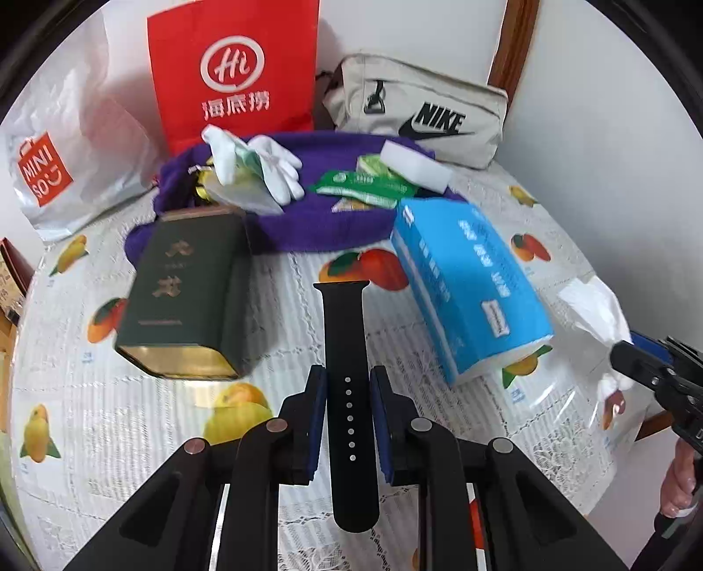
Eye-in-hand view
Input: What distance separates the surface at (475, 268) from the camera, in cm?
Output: About 18.3 cm.
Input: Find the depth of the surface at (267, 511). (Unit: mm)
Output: 46 mm.
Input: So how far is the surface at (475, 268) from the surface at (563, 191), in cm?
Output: Estimated: 53.2 cm.
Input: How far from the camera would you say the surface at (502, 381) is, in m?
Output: Its depth is about 0.197 m.
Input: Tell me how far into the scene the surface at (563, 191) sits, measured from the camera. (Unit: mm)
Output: Its depth is about 432 mm.
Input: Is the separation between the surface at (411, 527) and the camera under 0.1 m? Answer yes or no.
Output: No.
